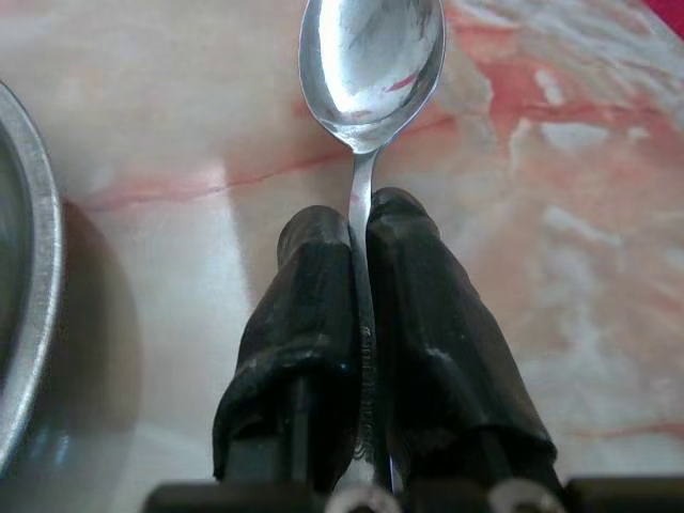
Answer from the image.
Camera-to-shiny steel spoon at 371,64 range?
11.9 cm
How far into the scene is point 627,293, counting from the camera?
15.6 cm
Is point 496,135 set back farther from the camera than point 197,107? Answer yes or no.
Yes
